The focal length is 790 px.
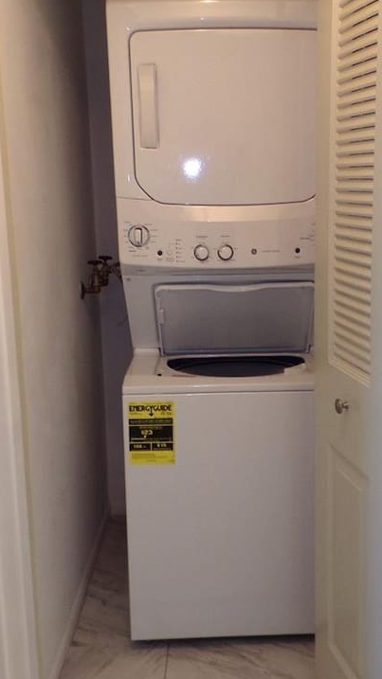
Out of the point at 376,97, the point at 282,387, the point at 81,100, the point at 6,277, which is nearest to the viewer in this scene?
the point at 376,97

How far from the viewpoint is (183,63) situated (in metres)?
2.21

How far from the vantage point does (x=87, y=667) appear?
2.32m

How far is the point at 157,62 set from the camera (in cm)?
220

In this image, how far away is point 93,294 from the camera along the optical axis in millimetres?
3004

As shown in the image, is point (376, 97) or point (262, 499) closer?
point (376, 97)

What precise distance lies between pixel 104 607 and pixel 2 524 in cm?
91

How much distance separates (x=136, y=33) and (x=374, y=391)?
124 centimetres

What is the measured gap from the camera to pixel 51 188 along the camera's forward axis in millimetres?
2305

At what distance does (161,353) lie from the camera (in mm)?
2533

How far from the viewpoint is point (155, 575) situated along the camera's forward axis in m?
2.32

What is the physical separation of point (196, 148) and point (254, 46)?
0.32 m

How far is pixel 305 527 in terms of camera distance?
7.50ft

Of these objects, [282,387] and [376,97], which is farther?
[282,387]

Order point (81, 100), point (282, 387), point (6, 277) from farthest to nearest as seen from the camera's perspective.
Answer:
point (81, 100) → point (282, 387) → point (6, 277)

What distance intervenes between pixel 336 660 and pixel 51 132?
1.64 meters

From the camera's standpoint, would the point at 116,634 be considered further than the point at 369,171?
Yes

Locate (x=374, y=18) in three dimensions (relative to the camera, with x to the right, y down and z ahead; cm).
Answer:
(35, -62, 151)

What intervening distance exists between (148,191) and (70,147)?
49 cm

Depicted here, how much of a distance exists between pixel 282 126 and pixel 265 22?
0.92 ft

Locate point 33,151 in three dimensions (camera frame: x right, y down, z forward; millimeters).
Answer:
(-411, -492, 2102)

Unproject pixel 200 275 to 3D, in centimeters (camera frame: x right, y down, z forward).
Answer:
(3, -19, 237)

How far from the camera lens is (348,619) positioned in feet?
6.06
